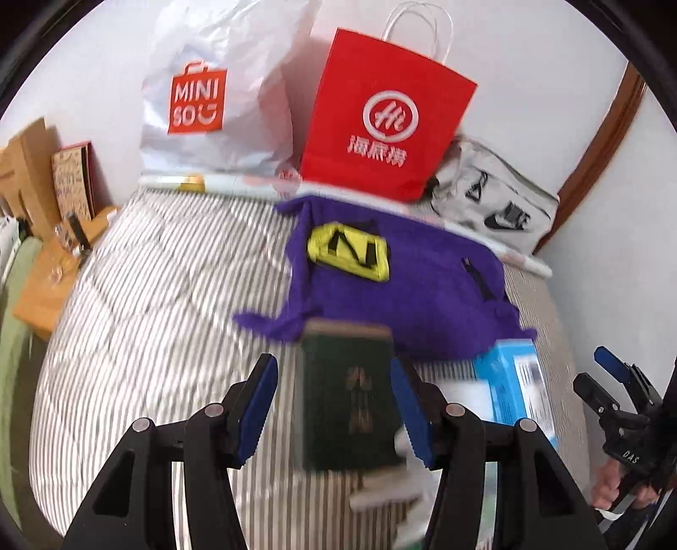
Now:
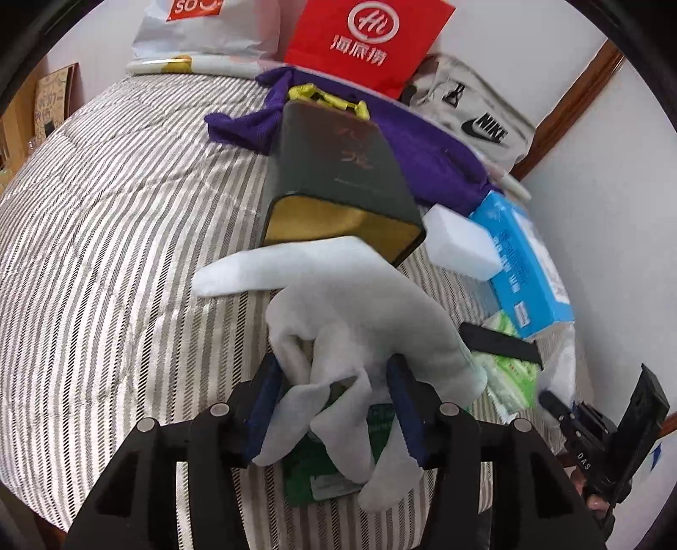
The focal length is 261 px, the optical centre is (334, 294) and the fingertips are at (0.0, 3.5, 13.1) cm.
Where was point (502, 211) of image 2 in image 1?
[503, 366]
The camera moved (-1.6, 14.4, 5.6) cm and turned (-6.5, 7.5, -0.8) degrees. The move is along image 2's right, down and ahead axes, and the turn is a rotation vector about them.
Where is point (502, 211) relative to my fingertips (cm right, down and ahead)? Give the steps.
Same point in image 1: (503, 366)
Lens distortion: too large to triangulate
Depth ≈ 22.2 cm
Right of the camera ≈ 17.5 cm
Down from the camera ≈ -8.6 cm
Offset = (right, down, depth) − fingertips = (17.5, -8.6, 22.2) − (0.0, 3.5, 13.1) = (17.5, -12.1, 9.1) cm
Between the fingers? no
